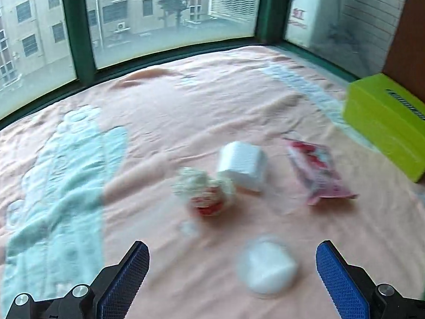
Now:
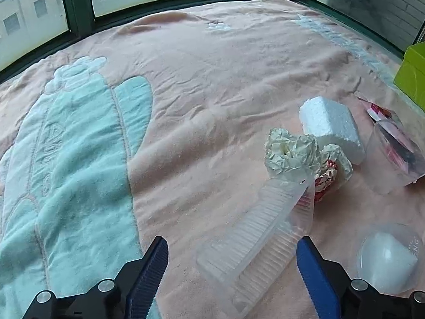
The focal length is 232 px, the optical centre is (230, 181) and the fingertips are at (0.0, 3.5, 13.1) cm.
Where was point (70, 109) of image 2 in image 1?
[74, 147]
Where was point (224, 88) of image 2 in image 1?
[175, 137]
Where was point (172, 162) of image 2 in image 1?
[129, 187]
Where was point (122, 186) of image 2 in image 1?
[99, 200]
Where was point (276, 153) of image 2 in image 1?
[178, 182]
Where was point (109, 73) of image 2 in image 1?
[102, 122]
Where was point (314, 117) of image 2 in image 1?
[225, 157]
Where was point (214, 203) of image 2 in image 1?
[146, 213]
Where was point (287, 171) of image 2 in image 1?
[182, 193]
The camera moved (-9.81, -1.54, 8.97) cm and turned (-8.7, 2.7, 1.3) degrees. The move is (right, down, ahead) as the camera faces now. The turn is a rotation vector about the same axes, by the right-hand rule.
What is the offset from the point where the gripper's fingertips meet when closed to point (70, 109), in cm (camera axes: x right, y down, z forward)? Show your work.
Same point in image 1: (74, 147)
Lens distortion: too large to triangulate
Depth ≈ 20.9 cm
Right of the camera ≈ -18.3 cm
Down from the camera ≈ -8.3 cm
Offset = (right, down, depth) − fingertips = (-18.3, -8.3, 20.9) − (0.0, 3.5, 13.1) = (-18.3, -11.8, 7.8) cm
Between the fingers? no
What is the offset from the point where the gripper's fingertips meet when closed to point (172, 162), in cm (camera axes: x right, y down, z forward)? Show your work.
Same point in image 1: (129, 187)
Lens distortion: too large to triangulate
Depth ≈ 18.3 cm
Right of the camera ≈ -4.7 cm
Down from the camera ≈ -1.6 cm
Offset = (right, down, depth) − fingertips = (-4.7, -1.6, 18.3) − (0.0, 3.5, 13.1) = (-4.7, -5.1, 5.2) cm
Between the fingers? no
